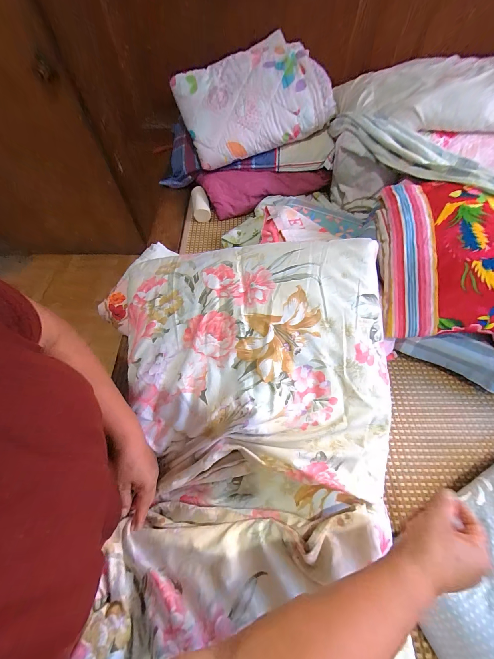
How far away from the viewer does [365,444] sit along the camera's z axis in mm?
409

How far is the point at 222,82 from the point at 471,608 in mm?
1301

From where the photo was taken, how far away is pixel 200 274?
503mm

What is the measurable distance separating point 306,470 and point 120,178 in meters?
1.27

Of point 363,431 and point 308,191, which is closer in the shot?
point 363,431

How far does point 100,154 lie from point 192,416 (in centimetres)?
113.9

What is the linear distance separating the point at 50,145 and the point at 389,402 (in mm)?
1437

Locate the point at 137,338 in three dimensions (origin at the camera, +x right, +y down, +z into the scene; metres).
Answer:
(-0.219, 0.017, 0.510)

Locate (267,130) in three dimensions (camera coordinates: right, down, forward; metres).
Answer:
(0.065, -0.621, 0.797)

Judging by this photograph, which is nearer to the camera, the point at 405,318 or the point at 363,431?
the point at 363,431

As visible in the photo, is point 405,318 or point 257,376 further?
point 405,318

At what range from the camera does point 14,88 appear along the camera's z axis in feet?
2.92

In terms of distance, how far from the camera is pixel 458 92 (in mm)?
654

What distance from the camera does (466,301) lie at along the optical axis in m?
0.51

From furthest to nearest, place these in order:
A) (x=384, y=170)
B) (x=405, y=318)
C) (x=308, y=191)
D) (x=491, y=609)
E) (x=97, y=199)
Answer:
(x=97, y=199), (x=308, y=191), (x=384, y=170), (x=405, y=318), (x=491, y=609)

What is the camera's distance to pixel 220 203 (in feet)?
2.82

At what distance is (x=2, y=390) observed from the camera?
20.4 centimetres

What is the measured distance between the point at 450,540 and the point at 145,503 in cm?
39.3

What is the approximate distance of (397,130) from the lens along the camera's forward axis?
0.68 meters

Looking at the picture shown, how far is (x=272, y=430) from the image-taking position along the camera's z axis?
1.325ft

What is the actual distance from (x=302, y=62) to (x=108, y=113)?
2.441 feet

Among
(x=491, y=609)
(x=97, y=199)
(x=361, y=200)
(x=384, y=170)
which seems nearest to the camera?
(x=491, y=609)

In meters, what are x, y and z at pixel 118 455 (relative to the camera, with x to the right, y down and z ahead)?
(-0.193, 0.189, 0.385)
